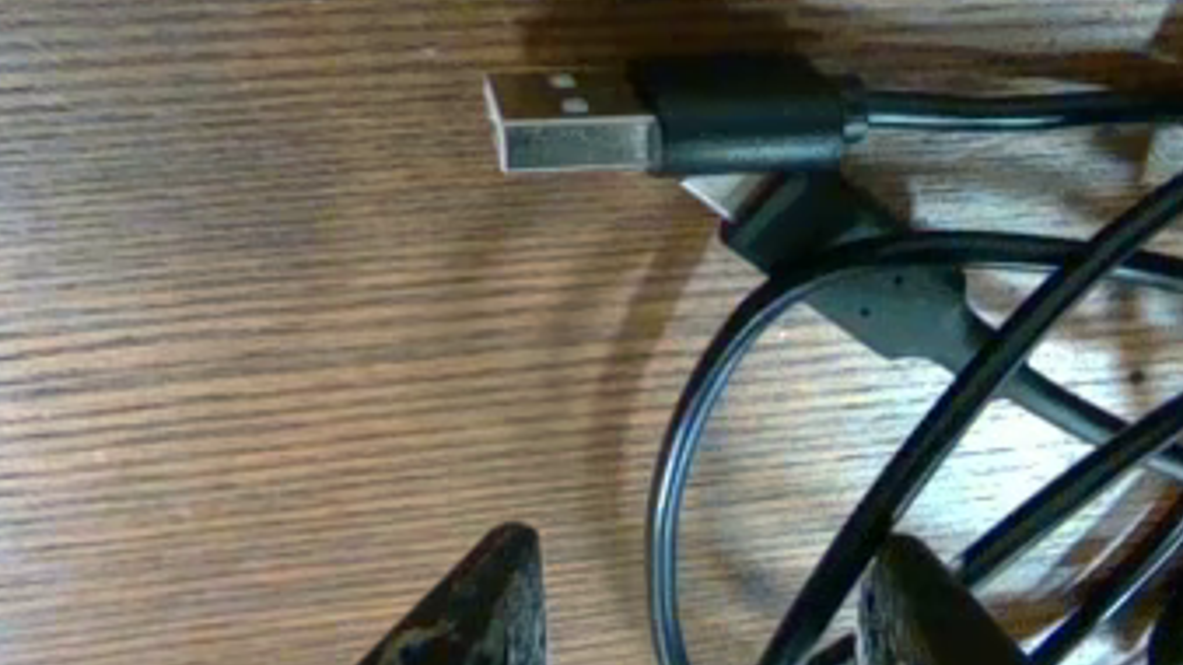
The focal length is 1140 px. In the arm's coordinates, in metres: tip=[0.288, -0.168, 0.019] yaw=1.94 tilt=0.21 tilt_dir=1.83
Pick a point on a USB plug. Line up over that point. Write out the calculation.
USB plug: pixel (572, 124)
Where the gripper would land: (668, 388)
Error right in the image: about -0.009 m
Error up in the image: about 0.035 m
Image right, in the arm's axes = (cos(yaw), sin(yaw)) = (cos(1.94), sin(1.94)) = (-0.361, 0.933)
Image up, in the arm's axes = (-sin(yaw), cos(yaw)) = (-0.933, -0.361)
Move = error right * image right + error up * image up = -0.009 * (-0.361, 0.933) + 0.035 * (-0.933, -0.361) = (-0.029, -0.021) m
Goal = tip + move = (0.288, -0.168) + (-0.029, -0.021) = (0.259, -0.189) m
Length of the move = sqrt((-0.029)^2 + (-0.021)^2) = 0.036 m
Lined up before the move (within 0.02 m)? 0.036 >= 0.02, so no
